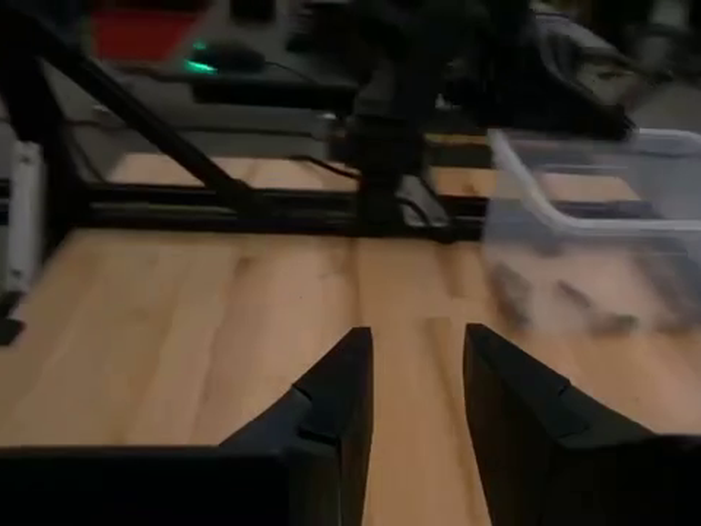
Q1. camera distance: point (139, 355) less than point (294, 43)?
A1. Yes

Q2. What distance separates point (457, 301) from the camera? Answer in centimetres.
A2. Looking through the camera, point (457, 301) is about 50.0 centimeters away.

Q3. Compute the depth of point (611, 387) in camera coordinates. Answer in centimetres.
A3. In this image, the depth of point (611, 387) is roughly 42.6 centimeters.

Q4. delta depth point (341, 252) vs point (273, 357)? Answer in centimetres.
A4. The range offset of point (341, 252) beyond point (273, 357) is 12.0 centimeters.

Q5. depth of point (675, 376)
Answer in centimetres.
A5. In this image, the depth of point (675, 376) is roughly 43.8 centimeters.

Q6. From point (341, 252), how far is point (294, 43)? Answer in centimetres.
A6. Straight-line distance, point (341, 252) to point (294, 43): 55.7 centimeters.

